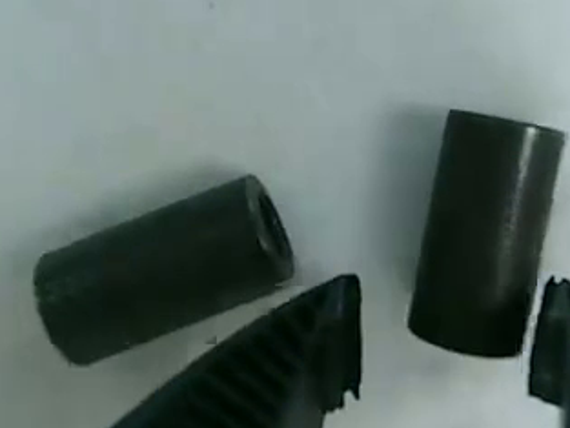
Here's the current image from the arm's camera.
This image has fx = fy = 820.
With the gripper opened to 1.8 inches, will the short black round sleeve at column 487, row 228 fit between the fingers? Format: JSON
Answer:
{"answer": true}
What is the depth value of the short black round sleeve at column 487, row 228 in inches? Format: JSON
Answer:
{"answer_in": 5.2}
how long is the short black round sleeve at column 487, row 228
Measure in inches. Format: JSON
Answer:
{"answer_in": 1.5}
